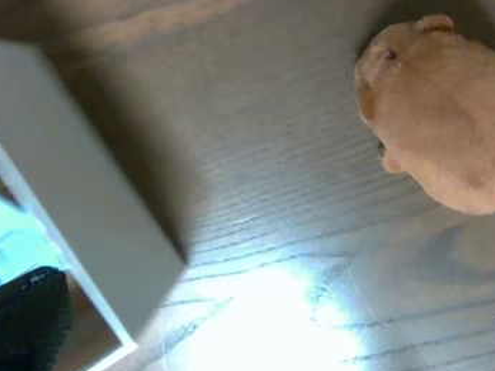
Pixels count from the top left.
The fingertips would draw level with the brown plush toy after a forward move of 13.7cm.
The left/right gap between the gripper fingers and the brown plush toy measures 8.3cm to the right.
